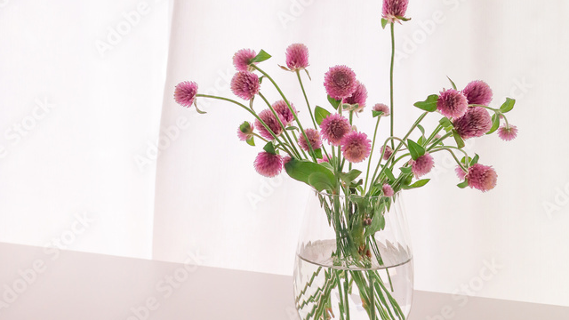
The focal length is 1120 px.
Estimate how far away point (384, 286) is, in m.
0.825
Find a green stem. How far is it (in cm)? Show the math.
Location: (391, 79)
Edges: (391, 21), (391, 136)
Span in the image = 136 - 21 = 115 px
Physical span ≈ 8.7 cm
Distance from the camera = focal length * physical span / span in the image = 1120 * 8.7 / 115 = 84.7 cm
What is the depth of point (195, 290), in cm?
97.6
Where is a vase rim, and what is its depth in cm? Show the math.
Location: (346, 195)
Edges: (314, 192), (397, 196)
Span in the image = sqrt((397 - 314)^2 + (196 - 192)^2) = 83 px
Physical span ≈ 6.2 cm
Distance from the camera = focal length * physical span / span in the image = 1120 * 6.2 / 83 = 83.7 cm
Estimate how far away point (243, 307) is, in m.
0.945
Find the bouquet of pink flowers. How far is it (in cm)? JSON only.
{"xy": [348, 149], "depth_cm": 79.7}
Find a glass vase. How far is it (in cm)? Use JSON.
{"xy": [354, 271], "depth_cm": 82.0}
